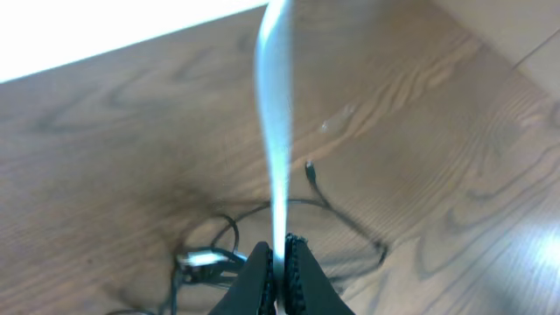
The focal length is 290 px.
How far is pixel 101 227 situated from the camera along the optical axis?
1.113 ft

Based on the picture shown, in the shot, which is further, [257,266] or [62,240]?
[62,240]

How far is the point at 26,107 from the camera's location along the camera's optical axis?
39.2 cm

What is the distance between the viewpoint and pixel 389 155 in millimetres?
472

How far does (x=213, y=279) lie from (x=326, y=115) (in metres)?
0.308

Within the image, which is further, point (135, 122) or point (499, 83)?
point (499, 83)

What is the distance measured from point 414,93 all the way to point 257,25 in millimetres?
336

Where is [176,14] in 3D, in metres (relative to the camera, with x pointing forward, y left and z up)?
(0.494, 0.185, 0.252)

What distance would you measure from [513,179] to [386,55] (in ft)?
1.087

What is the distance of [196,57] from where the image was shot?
19.41 inches

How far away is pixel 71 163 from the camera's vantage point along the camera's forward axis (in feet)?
1.205

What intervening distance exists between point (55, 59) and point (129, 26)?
119 mm

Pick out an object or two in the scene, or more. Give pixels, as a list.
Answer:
- white cable (278, 131)

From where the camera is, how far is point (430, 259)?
400 millimetres

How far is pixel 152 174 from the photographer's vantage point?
1.250 feet

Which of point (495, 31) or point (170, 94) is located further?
point (495, 31)

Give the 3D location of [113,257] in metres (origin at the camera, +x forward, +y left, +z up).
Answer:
(0.326, 0.196, -0.116)

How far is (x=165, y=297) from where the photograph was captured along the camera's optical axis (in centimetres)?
31.8
